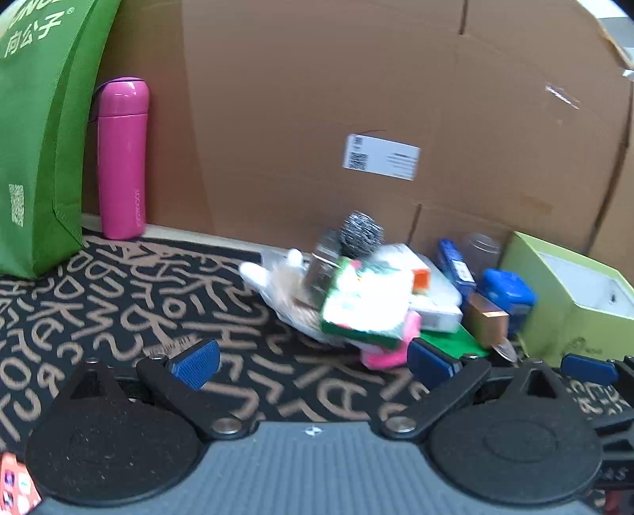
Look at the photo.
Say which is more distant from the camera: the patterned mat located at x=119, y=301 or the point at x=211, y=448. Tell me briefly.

That would be the patterned mat located at x=119, y=301.

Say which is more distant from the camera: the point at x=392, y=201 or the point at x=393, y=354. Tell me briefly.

That would be the point at x=392, y=201.

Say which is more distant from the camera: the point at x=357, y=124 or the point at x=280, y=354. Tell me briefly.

That would be the point at x=357, y=124.

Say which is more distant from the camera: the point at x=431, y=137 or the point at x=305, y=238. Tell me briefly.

That would be the point at x=305, y=238.

